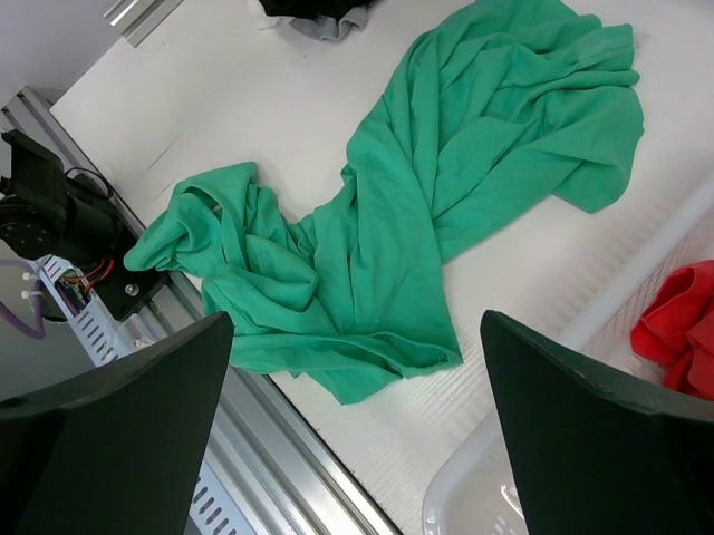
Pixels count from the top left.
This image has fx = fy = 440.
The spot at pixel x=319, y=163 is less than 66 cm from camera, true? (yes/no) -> yes
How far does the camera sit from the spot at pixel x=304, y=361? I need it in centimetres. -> 32 cm
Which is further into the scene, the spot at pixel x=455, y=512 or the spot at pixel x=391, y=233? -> the spot at pixel x=391, y=233
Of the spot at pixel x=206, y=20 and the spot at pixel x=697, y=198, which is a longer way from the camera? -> the spot at pixel x=206, y=20
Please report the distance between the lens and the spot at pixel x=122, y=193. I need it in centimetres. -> 50 cm
